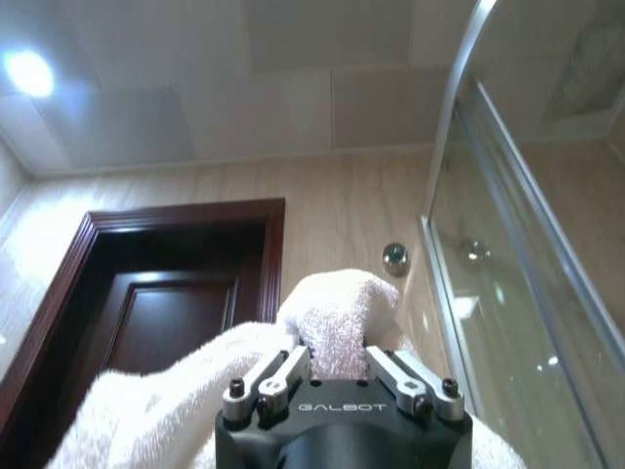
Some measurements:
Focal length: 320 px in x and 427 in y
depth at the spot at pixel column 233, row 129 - 127cm
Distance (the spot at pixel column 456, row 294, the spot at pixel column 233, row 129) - 94cm
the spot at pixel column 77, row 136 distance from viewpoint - 127cm
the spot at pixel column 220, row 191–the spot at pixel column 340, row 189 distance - 48cm
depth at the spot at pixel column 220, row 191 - 127cm
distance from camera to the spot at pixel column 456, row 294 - 93cm
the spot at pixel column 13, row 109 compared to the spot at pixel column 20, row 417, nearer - the spot at pixel column 20, row 417
